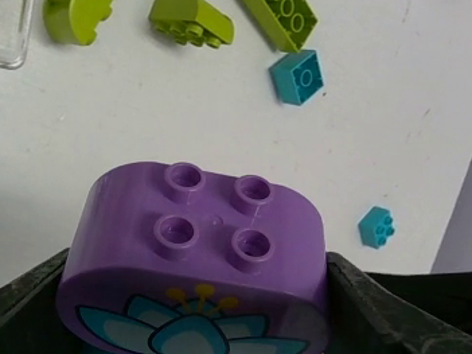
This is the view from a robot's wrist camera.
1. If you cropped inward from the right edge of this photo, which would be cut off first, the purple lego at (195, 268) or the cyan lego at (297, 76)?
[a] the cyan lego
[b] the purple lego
[a]
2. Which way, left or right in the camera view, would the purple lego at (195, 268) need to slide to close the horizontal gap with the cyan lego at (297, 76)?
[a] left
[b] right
[b]
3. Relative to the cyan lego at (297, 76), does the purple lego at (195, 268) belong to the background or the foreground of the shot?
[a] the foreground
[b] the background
[a]
